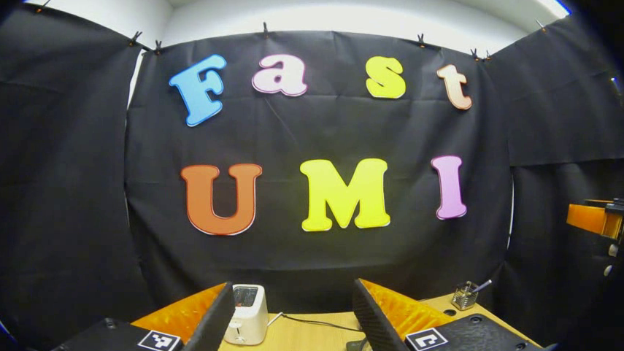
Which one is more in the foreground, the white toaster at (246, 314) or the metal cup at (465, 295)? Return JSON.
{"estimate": "white toaster"}
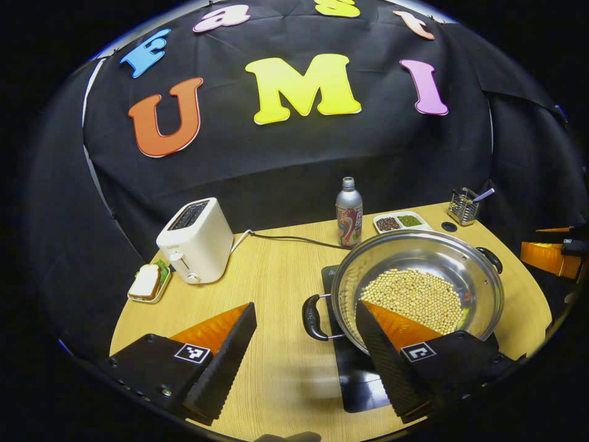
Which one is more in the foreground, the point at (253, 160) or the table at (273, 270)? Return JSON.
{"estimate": "table at (273, 270)"}
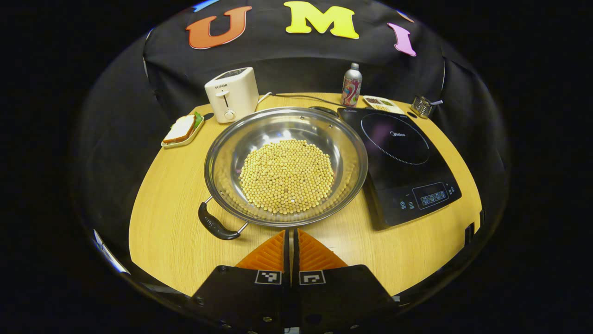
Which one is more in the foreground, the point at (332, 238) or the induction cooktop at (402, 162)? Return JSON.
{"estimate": "point at (332, 238)"}
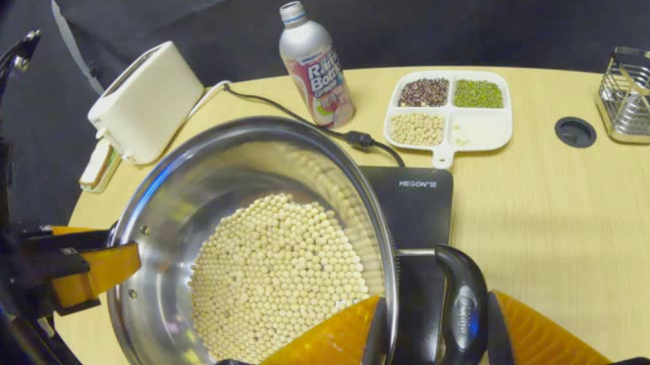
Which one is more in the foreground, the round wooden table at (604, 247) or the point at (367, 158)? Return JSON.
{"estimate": "round wooden table at (604, 247)"}
